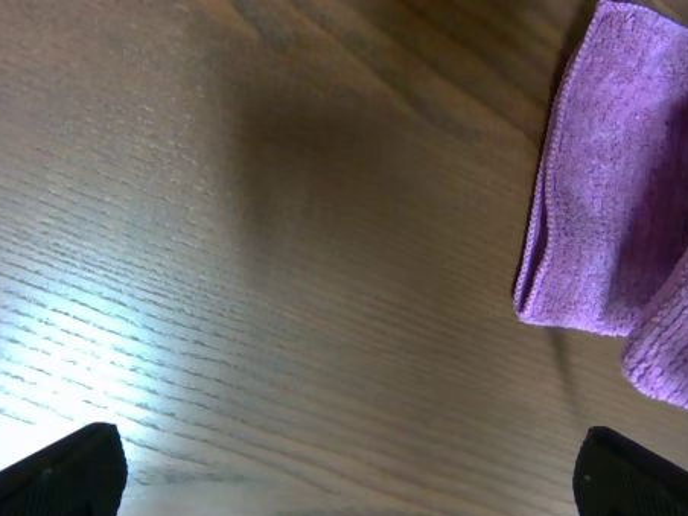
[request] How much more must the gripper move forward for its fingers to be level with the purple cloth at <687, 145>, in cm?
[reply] 17.8
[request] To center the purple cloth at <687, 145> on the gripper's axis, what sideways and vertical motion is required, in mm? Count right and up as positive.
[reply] (172, 23)
